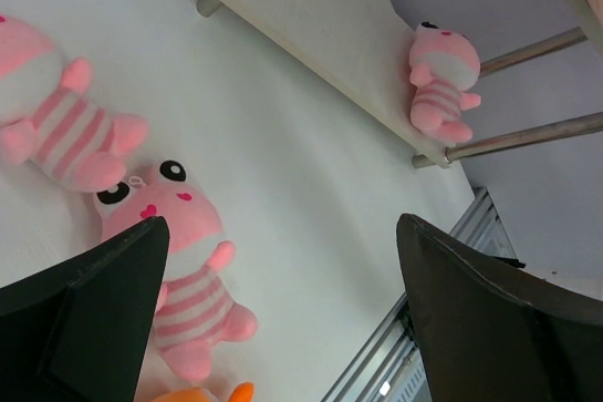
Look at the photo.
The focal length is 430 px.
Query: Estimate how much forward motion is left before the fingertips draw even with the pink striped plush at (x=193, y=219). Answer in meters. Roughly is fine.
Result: 0.14 m
